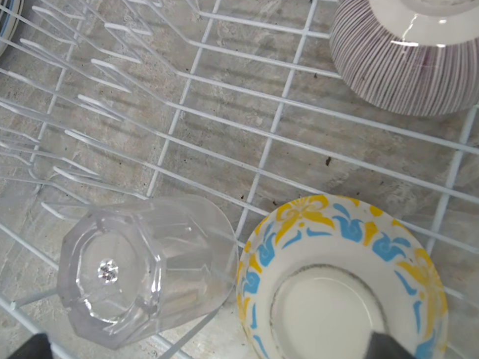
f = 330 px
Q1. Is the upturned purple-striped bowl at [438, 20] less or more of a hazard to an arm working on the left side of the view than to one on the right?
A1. less

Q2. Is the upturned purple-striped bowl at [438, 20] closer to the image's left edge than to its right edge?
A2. no

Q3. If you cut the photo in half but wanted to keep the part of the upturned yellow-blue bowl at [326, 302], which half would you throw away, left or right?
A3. left

